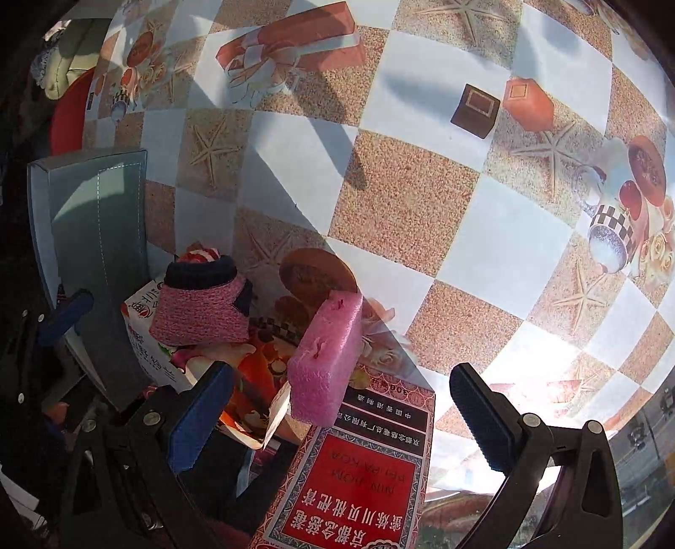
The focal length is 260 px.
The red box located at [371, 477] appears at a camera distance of 11.3 centimeters.
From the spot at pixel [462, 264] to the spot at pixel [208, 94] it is 19.8 centimeters.
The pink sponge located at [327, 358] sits 10.9 centimeters from the camera.
